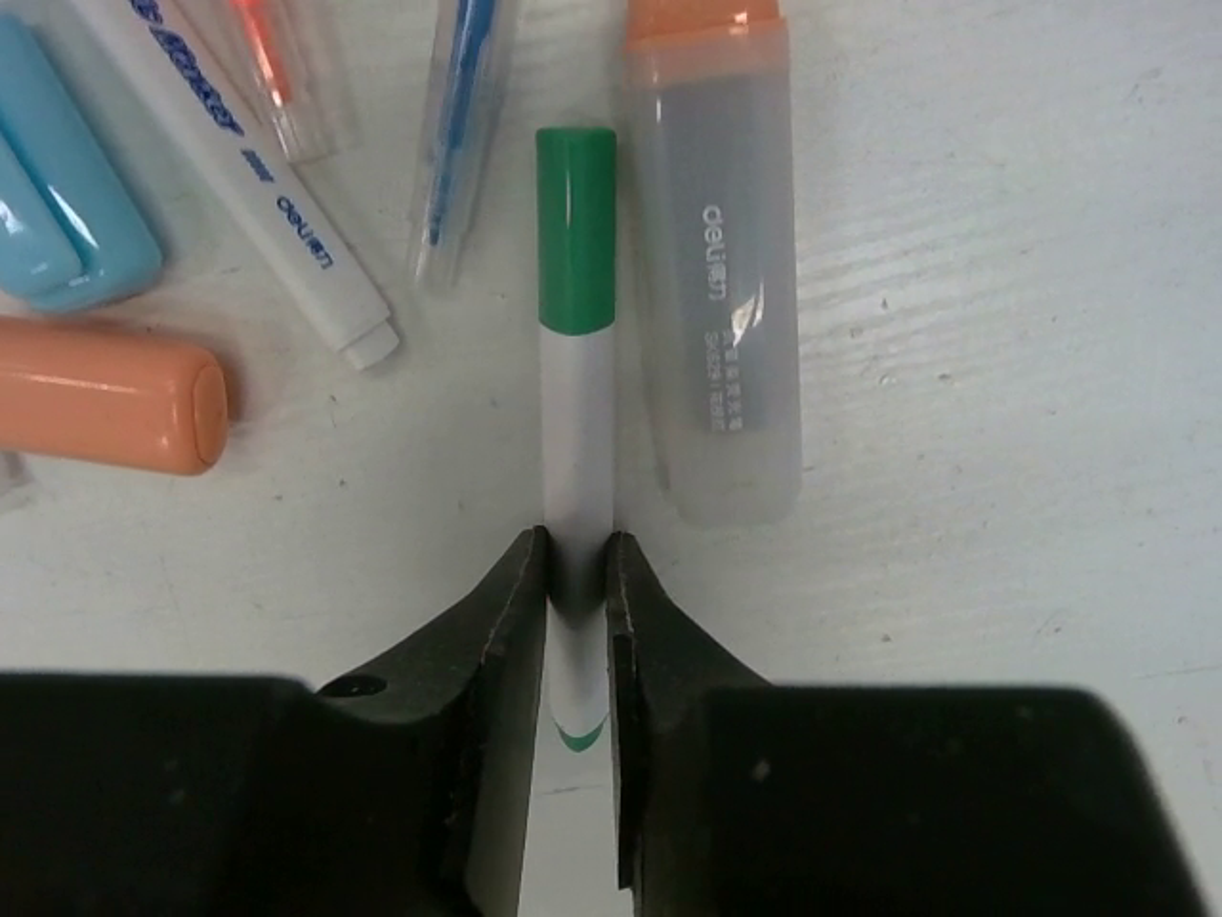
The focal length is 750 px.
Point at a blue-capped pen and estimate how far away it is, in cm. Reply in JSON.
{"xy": [472, 42], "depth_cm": 11.1}
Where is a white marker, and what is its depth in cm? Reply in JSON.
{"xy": [149, 39], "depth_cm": 10.7}
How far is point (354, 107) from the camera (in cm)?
11.6
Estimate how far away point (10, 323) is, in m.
0.12
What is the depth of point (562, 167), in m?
0.11
